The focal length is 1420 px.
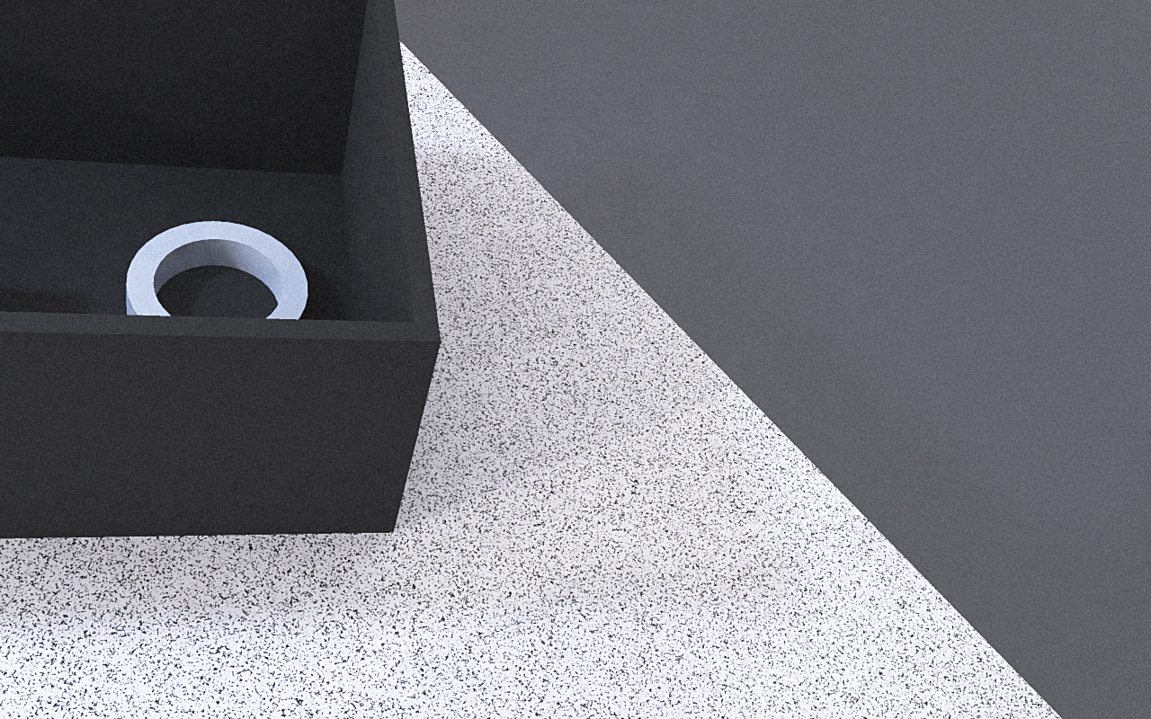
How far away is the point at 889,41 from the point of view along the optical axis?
249.2 cm

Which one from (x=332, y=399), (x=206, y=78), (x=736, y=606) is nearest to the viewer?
(x=332, y=399)

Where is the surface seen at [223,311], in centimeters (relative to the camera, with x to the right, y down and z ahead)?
(-21.8, -3.0, 87.9)

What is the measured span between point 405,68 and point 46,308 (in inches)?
13.71

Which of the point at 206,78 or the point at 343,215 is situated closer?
the point at 206,78

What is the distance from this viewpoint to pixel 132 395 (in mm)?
676

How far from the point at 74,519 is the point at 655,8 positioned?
5.981 ft

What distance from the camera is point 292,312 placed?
86.0cm

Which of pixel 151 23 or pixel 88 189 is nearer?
pixel 151 23

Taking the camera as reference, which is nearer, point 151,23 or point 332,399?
point 332,399

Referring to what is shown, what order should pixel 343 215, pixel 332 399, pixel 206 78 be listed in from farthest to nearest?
1. pixel 343 215
2. pixel 206 78
3. pixel 332 399

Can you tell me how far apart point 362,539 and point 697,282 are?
4.078ft

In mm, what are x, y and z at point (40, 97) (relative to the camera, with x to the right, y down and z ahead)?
(-334, -164, 886)

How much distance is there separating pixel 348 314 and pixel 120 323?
263 millimetres

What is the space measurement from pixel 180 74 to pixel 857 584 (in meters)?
0.525

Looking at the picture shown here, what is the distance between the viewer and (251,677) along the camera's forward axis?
733 mm

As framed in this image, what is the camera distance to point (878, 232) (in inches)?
84.75

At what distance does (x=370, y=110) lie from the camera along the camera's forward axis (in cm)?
85.0

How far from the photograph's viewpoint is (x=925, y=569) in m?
1.759

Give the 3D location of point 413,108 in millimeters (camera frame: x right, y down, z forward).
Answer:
(-119, -185, 1045)

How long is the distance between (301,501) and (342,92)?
0.294 metres

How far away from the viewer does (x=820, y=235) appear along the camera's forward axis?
211.6 centimetres

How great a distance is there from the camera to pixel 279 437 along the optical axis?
0.721 m
